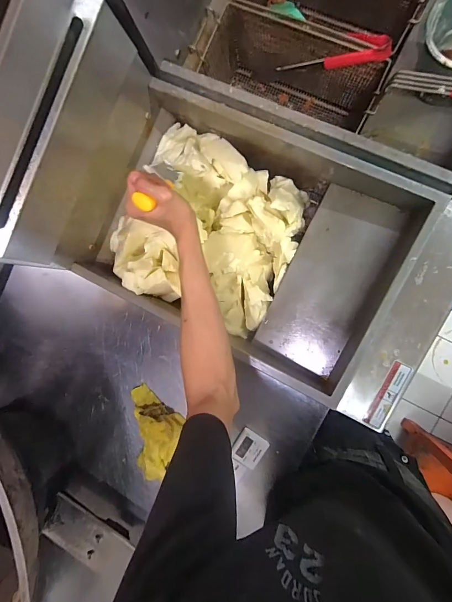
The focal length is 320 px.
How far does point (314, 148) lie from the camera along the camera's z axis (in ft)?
1.826

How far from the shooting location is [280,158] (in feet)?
2.067

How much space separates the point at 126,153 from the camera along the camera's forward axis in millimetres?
629

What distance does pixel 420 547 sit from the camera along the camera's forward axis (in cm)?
39.9

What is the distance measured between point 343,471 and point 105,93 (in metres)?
0.720

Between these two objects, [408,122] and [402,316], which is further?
[408,122]

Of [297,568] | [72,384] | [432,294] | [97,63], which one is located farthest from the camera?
[72,384]

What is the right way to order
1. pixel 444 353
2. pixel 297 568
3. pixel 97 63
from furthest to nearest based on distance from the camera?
1. pixel 444 353
2. pixel 97 63
3. pixel 297 568

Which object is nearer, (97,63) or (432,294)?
(97,63)

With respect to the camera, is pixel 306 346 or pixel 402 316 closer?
pixel 402 316

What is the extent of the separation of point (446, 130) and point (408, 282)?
11.53 inches

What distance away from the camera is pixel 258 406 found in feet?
1.946

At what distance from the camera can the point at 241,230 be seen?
663 mm

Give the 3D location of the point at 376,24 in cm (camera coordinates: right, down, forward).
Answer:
(32.5, -59.9, 68.9)

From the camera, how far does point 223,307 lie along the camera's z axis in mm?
634

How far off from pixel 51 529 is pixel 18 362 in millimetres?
341

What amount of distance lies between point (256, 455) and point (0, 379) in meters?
0.603

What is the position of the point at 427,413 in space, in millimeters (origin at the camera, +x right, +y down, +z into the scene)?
(859, 478, 1353)

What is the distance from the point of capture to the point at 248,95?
1.826 ft

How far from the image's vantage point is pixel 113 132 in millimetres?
546

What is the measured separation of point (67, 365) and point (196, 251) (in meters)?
0.416

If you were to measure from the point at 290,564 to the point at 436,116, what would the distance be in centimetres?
71.5

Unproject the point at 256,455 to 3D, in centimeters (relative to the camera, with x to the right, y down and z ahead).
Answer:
(5.6, 28.2, 57.9)
